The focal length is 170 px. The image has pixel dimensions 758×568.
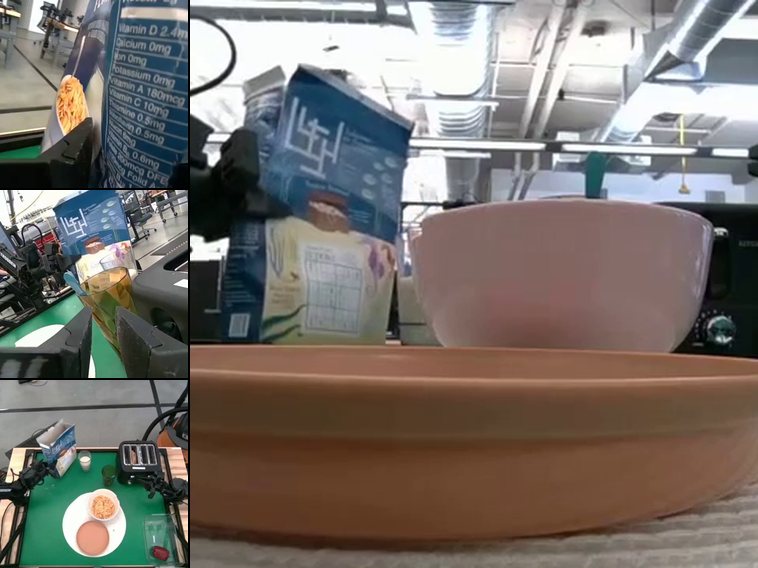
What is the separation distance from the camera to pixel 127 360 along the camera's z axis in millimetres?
86

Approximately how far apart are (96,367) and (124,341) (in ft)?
0.94

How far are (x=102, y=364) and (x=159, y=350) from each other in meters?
0.31

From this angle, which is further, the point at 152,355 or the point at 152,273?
the point at 152,273

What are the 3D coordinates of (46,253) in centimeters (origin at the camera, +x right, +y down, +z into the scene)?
(-16.4, -10.5, 57.4)

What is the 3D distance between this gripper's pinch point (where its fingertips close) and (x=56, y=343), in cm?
5.3

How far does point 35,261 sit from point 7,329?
390 mm

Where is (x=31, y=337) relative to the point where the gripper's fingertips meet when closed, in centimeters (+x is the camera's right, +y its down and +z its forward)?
(-18.0, 13.1, 35.1)

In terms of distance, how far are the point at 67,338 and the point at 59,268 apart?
53.2 centimetres

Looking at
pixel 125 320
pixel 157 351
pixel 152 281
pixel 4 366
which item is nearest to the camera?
pixel 4 366

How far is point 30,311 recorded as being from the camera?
30.42 inches

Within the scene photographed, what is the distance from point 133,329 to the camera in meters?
0.08

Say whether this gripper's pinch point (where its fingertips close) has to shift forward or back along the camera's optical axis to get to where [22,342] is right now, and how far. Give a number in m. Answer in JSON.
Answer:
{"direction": "forward", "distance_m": 0.361}

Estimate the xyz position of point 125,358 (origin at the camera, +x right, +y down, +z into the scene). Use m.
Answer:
(0.016, 0.038, 0.087)

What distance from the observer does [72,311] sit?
645 millimetres

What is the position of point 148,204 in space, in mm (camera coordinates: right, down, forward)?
(1419, -2066, 4450)

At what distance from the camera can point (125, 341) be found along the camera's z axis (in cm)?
8.7

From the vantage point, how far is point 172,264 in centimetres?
19.9

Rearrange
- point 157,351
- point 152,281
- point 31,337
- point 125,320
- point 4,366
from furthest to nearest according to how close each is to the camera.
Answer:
point 31,337, point 152,281, point 125,320, point 157,351, point 4,366

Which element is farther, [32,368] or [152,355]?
[152,355]

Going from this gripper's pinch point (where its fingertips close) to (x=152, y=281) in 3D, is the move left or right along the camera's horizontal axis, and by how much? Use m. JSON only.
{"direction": "right", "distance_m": 0.051}

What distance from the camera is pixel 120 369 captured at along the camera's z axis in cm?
30.8

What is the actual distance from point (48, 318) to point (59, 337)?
659 mm

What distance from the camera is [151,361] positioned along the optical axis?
0.200 feet

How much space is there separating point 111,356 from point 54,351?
1.139 feet

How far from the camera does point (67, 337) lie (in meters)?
0.06

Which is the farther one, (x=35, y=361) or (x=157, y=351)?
(x=157, y=351)
